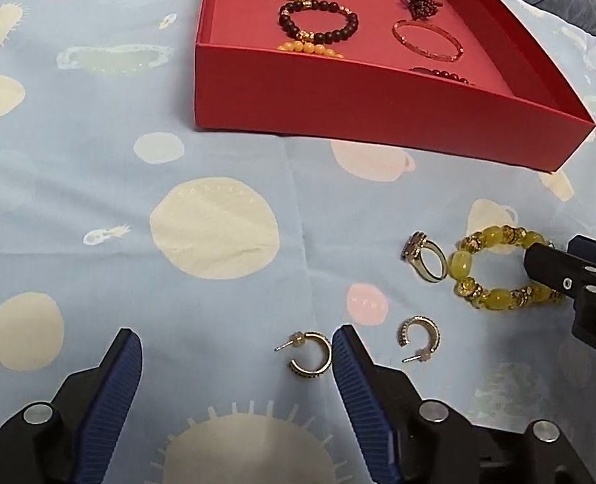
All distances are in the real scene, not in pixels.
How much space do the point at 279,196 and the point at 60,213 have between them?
0.324ft

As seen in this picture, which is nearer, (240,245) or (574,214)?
(240,245)

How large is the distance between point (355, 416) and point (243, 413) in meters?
0.049

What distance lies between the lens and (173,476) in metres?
0.116

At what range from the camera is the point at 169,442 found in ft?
0.399

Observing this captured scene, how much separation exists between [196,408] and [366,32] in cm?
27.4

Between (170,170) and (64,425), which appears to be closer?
(64,425)

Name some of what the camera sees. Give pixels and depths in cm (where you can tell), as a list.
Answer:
- gold ring [426,256]
- red box [366,108]: 18.6 cm
- yellow bead bracelet [497,270]

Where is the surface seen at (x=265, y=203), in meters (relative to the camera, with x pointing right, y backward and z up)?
(-0.014, -0.178, 0.017)

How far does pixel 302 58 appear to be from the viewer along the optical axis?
0.158 metres

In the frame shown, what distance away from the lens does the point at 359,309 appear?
161 mm

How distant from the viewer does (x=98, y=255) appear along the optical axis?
0.488ft

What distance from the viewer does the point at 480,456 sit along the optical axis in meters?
0.073

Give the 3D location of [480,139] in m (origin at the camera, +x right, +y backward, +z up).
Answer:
(0.105, -0.208, 0.056)

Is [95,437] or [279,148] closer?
[95,437]

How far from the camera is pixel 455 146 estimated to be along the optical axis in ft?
0.697

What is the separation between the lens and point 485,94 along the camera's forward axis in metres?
0.179

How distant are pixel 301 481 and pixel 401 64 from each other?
258 millimetres
